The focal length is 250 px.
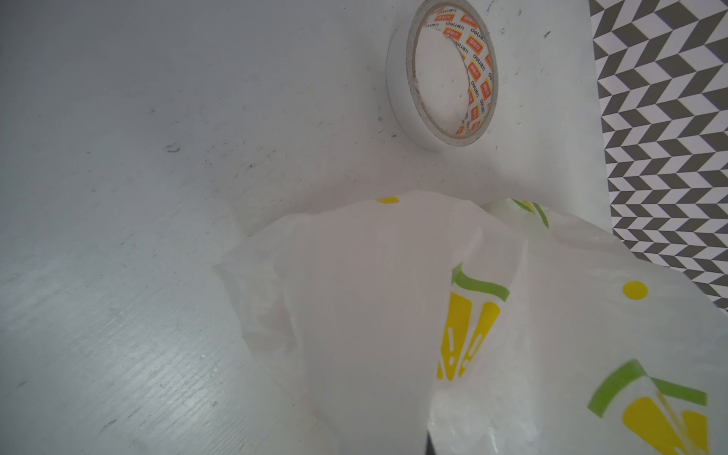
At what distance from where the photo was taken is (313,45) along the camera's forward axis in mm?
156

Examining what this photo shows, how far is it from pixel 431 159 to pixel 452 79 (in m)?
0.066

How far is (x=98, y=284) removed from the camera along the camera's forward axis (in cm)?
11.9

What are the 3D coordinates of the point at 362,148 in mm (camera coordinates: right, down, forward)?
(-19, -65, 181)

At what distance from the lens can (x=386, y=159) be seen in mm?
193

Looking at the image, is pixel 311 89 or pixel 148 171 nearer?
pixel 148 171

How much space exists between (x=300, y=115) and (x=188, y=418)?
0.586ft

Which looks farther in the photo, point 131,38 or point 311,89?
point 311,89

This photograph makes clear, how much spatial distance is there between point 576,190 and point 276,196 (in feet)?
1.327

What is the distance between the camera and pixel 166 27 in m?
0.121

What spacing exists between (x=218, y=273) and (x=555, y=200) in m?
0.382

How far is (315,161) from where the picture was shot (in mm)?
165

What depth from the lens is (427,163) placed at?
0.704 ft

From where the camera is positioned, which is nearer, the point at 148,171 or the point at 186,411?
the point at 148,171

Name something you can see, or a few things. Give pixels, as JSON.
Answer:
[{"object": "bag", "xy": [393, 295]}]

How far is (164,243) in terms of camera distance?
13.0 centimetres

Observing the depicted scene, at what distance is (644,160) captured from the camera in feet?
1.243

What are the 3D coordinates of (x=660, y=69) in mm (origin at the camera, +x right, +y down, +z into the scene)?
(335, -208, 316)
